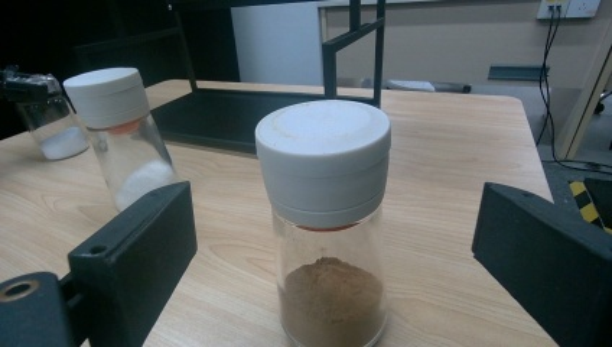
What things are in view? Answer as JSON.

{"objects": ["jar of brown powder", "jars of white powder", "wooden table", "black metal rack", "gripper fingers", "wall socket", "cables"]}

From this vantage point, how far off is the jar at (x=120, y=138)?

As far as I can tell, the jar at (x=120, y=138) is 29.6 centimetres from the camera.

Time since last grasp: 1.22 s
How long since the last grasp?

1.22 s

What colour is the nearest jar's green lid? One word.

White

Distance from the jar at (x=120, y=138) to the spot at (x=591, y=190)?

In the real scene, the spot at (x=591, y=190) and the jar at (x=120, y=138) are separated by 157.2 centimetres, point to point.

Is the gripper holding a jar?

No, the gripper's fingers are open and not touching a jar.

